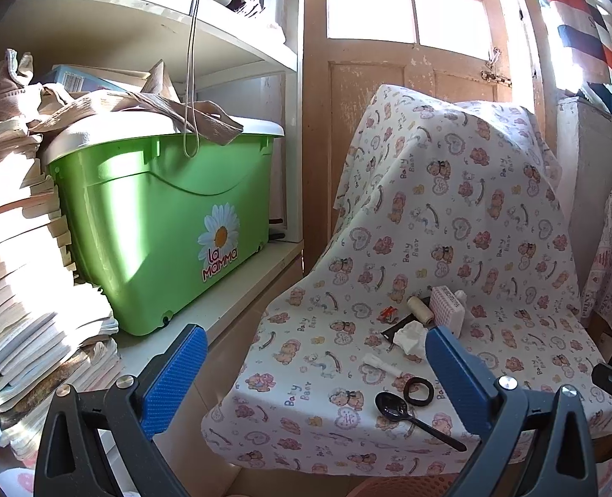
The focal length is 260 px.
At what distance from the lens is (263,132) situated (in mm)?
418

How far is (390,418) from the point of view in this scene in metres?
0.21

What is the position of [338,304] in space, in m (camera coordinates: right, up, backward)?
(0.052, -0.090, -0.412)

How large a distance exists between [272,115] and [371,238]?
1.304 feet

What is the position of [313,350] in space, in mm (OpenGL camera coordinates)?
(9, -131, -318)

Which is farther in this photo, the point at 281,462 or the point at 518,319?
the point at 518,319

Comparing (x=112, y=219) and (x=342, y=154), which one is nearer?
(x=112, y=219)

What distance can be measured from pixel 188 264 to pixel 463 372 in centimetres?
35.1

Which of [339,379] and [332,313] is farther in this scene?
[332,313]

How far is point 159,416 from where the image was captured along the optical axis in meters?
0.06

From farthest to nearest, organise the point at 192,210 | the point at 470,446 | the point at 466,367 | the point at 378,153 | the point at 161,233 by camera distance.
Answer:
the point at 378,153 > the point at 192,210 > the point at 161,233 > the point at 470,446 > the point at 466,367

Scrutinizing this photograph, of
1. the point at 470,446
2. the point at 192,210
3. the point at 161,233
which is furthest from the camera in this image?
the point at 192,210

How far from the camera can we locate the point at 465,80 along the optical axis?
557 millimetres

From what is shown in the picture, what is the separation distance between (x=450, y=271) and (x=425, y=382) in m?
0.20

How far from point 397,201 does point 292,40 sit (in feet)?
1.46

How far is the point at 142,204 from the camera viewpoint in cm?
24.4

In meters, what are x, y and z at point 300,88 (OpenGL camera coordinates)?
(-0.014, 0.359, -0.505)

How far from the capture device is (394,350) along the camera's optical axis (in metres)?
0.31

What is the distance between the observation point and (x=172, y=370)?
0.08 m

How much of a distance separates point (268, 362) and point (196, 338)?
223 mm

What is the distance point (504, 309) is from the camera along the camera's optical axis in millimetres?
354

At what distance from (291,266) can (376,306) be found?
25.3 centimetres

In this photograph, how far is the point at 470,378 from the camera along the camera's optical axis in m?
0.06
